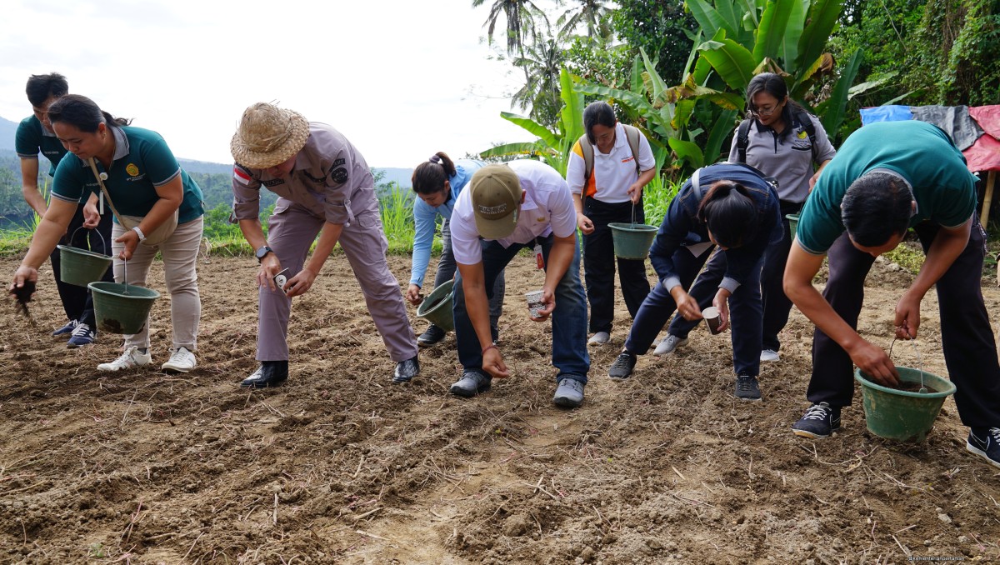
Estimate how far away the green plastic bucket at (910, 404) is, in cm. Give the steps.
Edge pixels: (860, 388), (956, 389)
Physical size ≈ 34.4 cm
Apparent size = sqrt((956 - 860)^2 + (389 - 388)^2) = 96 px
Focal length ≈ 680 px
Distance = focal length * physical size / apparent size = 680 * 34.4 / 96 = 243.7 cm
